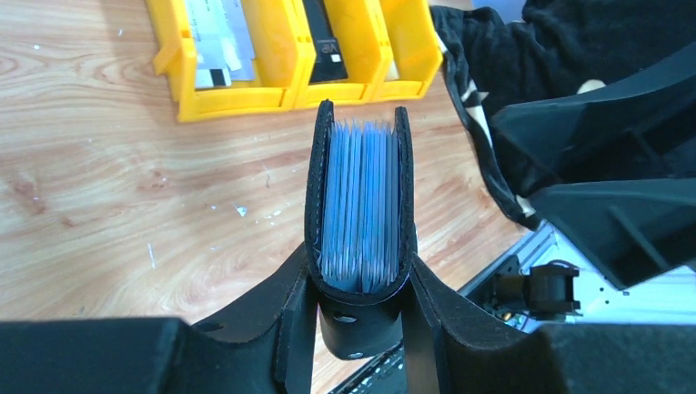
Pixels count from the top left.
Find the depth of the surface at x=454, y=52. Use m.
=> 0.683 m
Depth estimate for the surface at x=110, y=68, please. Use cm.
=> 34.8 cm
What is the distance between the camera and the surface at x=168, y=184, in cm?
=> 36.4 cm
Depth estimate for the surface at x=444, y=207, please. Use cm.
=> 63.0 cm
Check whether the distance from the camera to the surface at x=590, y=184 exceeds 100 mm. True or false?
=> true
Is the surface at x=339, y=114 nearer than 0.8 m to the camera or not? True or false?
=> true
